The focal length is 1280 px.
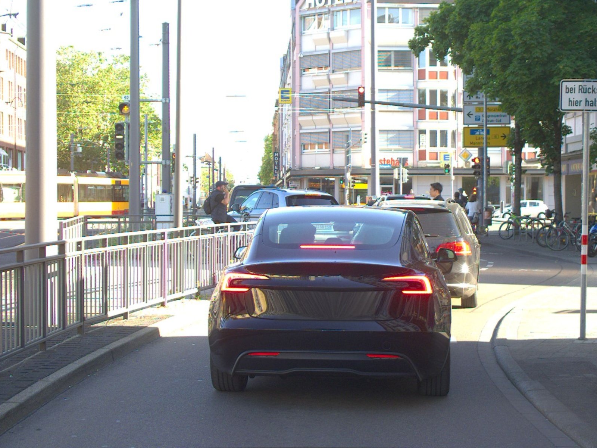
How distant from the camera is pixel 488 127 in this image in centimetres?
5259

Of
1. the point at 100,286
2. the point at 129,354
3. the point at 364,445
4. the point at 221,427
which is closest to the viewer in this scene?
the point at 364,445

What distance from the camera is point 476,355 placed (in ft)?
41.1

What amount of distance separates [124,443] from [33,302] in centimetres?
293

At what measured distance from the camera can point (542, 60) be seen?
31.3m

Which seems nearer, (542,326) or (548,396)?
(548,396)

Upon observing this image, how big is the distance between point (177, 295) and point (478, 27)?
90.6 feet

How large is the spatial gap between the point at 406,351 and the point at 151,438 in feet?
6.35

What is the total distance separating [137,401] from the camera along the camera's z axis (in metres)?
9.52

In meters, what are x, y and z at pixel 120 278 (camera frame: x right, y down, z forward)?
(-1.90, 0.58, 13.59)

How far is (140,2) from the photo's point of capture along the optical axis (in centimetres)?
2984

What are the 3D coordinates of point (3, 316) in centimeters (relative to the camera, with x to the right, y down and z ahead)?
(-226, 71, 983)

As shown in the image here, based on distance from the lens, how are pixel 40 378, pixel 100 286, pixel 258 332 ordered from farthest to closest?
pixel 100 286
pixel 40 378
pixel 258 332

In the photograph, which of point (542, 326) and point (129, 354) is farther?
point (542, 326)

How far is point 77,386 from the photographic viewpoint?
991 centimetres

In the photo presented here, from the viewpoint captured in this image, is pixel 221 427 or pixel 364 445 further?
pixel 221 427

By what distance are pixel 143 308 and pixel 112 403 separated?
480cm

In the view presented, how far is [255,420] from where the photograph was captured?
29.1 feet

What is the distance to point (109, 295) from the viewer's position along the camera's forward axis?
521 inches

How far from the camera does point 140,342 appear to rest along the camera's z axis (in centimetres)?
1233

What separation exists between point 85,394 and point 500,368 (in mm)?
3903

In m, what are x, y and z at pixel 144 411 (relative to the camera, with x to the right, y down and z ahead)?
(-1.10, 1.33, 9.19)

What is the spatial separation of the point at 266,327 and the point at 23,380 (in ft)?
6.44
